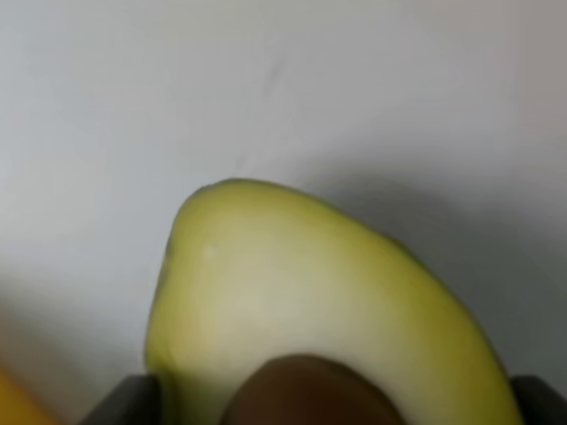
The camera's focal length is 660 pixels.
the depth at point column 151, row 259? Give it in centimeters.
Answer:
It's roughly 15.1 centimeters from the lens.
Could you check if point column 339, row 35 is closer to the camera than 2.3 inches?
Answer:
no
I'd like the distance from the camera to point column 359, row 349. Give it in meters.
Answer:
Approximately 0.094 meters.
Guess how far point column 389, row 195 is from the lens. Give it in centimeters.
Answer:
Somewhere near 14.2 centimeters.
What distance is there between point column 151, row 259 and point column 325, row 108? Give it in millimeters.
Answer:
51 millimeters
